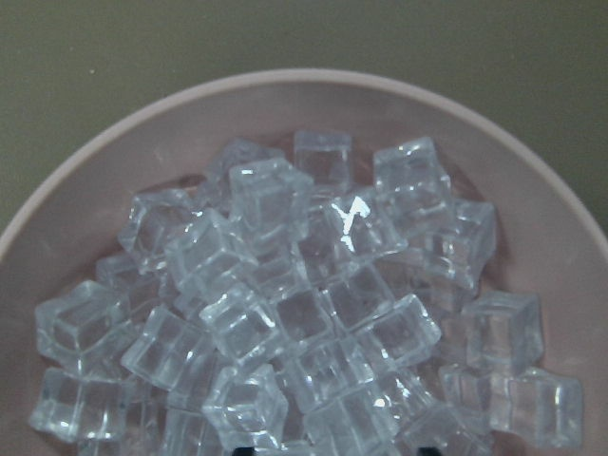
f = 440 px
**Which is farther out, the spot at pixel (x=426, y=417) or the spot at pixel (x=586, y=116)?**
the spot at pixel (x=586, y=116)

**When you look at this photo, can you tell me which of the two, the spot at pixel (x=440, y=23) or the spot at pixel (x=408, y=315), is positioned farther away from the camera that took it?**
the spot at pixel (x=440, y=23)

**From where this photo was taken, how far away is the spot at pixel (x=89, y=429)?**
154 mm

**How far does the camera sit from the spot at pixel (x=214, y=285)?**
160 mm

**For this image, determine the depth of the spot at pixel (x=371, y=37).**
225 mm

